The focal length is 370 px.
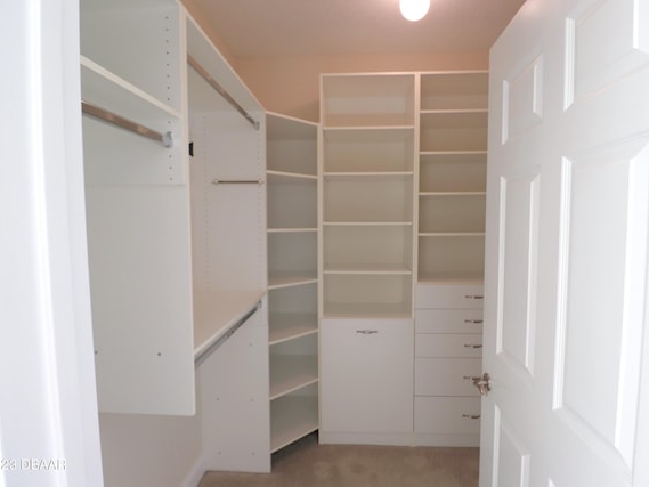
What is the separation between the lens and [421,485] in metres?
2.10

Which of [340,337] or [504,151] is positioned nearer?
[504,151]

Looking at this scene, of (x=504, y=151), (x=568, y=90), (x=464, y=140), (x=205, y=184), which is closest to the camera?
(x=568, y=90)

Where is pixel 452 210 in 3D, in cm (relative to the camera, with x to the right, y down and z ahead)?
(96, -25, 273)

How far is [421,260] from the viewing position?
9.10 feet

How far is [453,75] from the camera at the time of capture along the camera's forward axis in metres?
2.30

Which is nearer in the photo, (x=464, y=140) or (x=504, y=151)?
(x=504, y=151)

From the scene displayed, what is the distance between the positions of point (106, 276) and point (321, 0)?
178 cm

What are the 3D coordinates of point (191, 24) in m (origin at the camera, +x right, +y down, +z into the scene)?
(-0.39, -0.64, 1.10)

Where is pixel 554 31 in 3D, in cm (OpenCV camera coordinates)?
(54, -50, 85)

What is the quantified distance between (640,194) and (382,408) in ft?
7.23

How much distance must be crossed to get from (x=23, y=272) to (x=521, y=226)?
3.55 ft

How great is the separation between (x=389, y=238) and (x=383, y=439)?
4.58 feet

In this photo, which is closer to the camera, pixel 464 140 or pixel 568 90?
pixel 568 90

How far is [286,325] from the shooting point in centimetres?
254

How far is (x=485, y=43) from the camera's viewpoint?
98.0 inches

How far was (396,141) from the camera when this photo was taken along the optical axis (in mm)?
2708

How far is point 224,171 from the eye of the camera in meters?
2.13

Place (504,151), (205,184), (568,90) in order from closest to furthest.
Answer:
(568,90)
(504,151)
(205,184)

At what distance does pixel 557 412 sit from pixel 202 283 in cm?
187

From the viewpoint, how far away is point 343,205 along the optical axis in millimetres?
2797

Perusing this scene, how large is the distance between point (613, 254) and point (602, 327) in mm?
142

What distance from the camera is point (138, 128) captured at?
0.95 metres
